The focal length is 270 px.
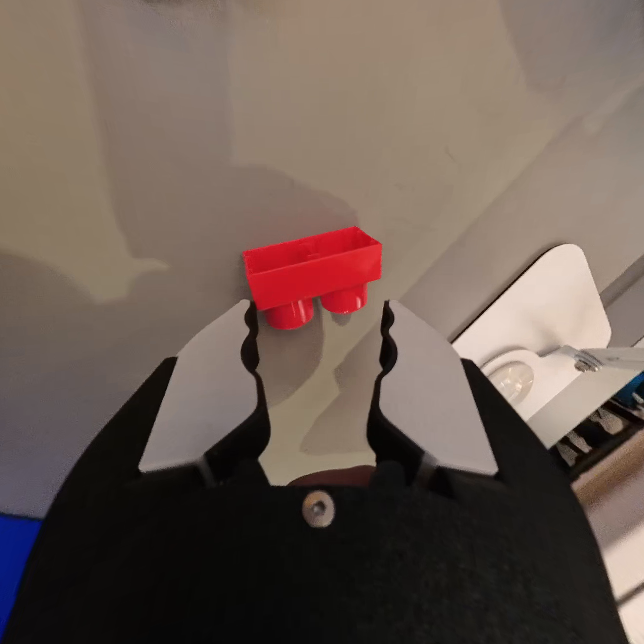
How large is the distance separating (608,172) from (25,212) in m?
0.33

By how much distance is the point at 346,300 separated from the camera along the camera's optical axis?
0.443 ft

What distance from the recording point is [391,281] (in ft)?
0.57

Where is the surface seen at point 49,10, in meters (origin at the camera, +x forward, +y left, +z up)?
(0.091, 0.092, 0.105)

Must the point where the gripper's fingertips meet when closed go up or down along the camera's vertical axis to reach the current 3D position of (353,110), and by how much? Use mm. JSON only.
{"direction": "up", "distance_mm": 90}

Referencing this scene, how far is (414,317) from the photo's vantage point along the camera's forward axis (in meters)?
0.11

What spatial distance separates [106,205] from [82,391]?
0.334 ft

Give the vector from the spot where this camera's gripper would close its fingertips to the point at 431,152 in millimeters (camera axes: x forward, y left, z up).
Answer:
(3, -60, 82)

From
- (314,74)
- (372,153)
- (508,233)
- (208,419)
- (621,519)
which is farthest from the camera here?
(508,233)

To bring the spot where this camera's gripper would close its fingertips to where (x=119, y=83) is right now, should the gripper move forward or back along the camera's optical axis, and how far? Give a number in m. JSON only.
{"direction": "back", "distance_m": 0.041}

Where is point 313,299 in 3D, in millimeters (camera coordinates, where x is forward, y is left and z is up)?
(163, 5, 13)

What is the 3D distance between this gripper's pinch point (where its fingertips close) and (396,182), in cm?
7.9

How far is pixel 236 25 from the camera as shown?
0.344 ft

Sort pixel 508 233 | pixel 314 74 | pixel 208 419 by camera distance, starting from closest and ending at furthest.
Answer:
pixel 208 419 → pixel 314 74 → pixel 508 233

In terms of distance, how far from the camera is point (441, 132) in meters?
0.14

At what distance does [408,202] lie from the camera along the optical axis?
6.10 inches

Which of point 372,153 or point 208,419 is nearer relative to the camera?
point 208,419

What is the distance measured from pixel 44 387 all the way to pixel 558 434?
48.8cm

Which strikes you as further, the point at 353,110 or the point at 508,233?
the point at 508,233

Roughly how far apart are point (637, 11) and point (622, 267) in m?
0.17

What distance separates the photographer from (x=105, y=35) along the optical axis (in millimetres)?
97

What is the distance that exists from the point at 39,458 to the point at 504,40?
337 mm

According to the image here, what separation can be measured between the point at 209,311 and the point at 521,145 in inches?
8.05

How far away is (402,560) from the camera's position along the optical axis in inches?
1.70

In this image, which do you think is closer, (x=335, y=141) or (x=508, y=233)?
(x=335, y=141)

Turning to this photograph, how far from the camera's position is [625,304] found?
25.5cm

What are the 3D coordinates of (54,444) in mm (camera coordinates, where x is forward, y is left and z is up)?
(157, 156, -72)
